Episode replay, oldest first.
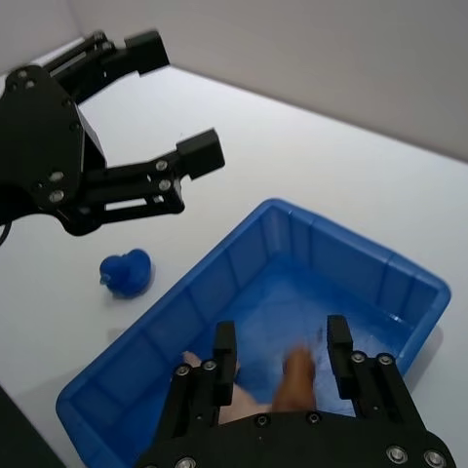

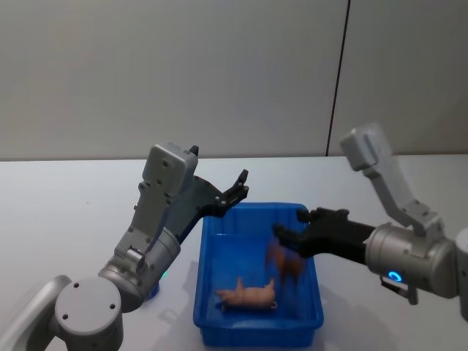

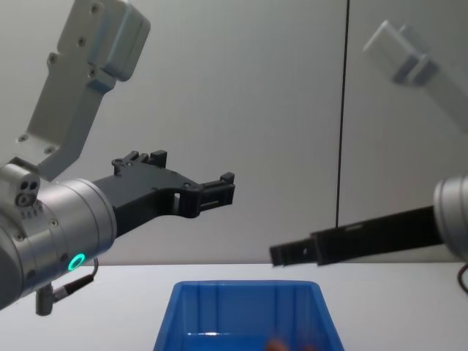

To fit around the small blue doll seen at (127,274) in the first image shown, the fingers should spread 0.052 m.
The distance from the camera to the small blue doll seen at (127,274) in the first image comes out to 0.379 m.
